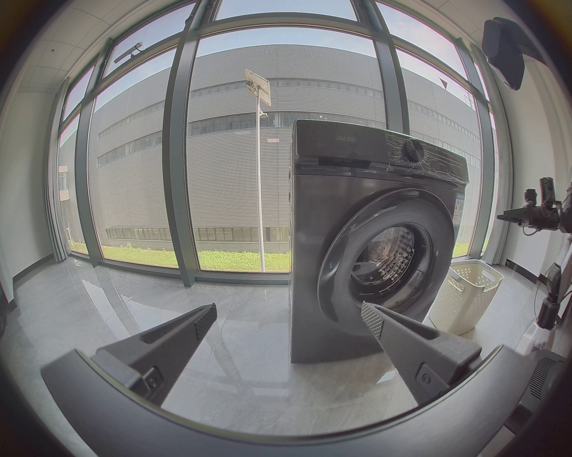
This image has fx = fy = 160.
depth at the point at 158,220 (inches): 39.4
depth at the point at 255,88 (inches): 29.5
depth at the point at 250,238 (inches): 41.4
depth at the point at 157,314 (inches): 27.1
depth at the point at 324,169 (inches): 12.0
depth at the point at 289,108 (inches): 31.8
